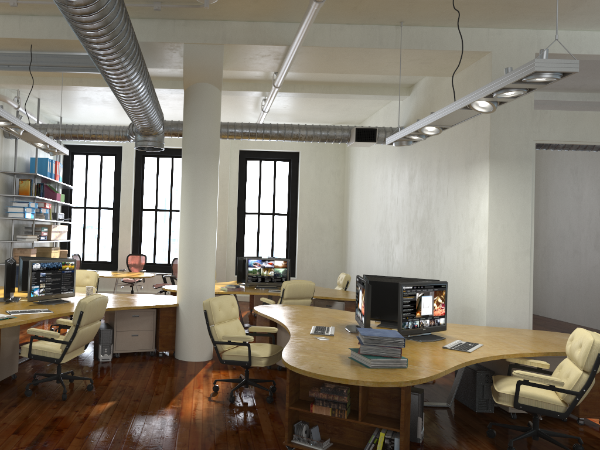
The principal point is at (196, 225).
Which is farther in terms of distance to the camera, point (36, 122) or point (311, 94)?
point (36, 122)

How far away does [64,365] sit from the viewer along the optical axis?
643cm

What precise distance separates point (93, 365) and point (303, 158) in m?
8.85

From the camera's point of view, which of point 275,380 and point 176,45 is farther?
point 176,45

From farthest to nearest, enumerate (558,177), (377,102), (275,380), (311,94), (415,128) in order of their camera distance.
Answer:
(558,177), (377,102), (311,94), (275,380), (415,128)

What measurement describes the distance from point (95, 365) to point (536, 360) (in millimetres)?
4808

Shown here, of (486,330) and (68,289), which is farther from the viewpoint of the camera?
(68,289)

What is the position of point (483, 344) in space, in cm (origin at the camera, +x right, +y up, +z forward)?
(271, -113, 491)

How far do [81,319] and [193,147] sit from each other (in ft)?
9.58

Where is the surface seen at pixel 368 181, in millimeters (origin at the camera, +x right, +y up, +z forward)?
(3806, 949, 11456)

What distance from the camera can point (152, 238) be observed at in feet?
66.2

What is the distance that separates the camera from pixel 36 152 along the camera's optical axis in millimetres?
10942

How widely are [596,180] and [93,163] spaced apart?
15015 mm

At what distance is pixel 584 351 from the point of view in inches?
156

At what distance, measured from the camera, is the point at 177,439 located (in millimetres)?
4255

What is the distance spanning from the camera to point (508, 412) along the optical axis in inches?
206

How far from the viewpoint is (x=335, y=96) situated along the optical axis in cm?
947

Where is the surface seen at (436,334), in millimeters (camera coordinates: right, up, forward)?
(2481, -1127, 5359)

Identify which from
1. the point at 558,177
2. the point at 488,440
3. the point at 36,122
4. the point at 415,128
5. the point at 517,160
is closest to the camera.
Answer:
the point at 488,440

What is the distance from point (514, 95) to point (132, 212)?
408 inches

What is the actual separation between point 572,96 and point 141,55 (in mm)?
8133

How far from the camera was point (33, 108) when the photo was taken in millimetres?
11875

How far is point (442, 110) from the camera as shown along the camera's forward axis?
496cm
